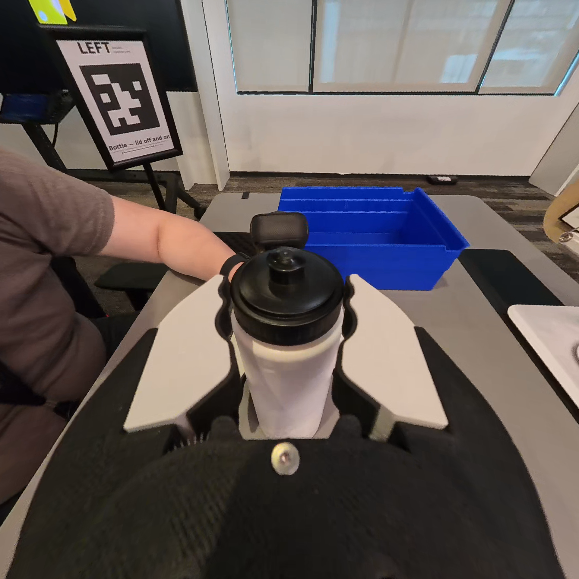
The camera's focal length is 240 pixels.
From the camera, how far is the surface at x=419, y=69? Measure in centimeters. Just the number.

220.7

What's the as-the-crow-flies distance from the surface at x=72, y=199 to the surface at x=26, y=396? Measure in centimeters. Just the number.

26.8

From this vantage point, how far off is the surface at x=529, y=66? Measure in centimeters. Just the number.

215.9

Estimate the distance between the camera and the surface at x=26, y=396. Measure in centimeters. Just the number.

31.1

Estimate the distance between the camera and the surface at x=85, y=367. Measure in centimeters. Just the number.

40.8

What's the camera's distance to the surface at x=531, y=373? Measure in centimeters. Just the number.

31.7

The surface at x=72, y=199 nearer to the lens than the surface at x=254, y=26?

yes

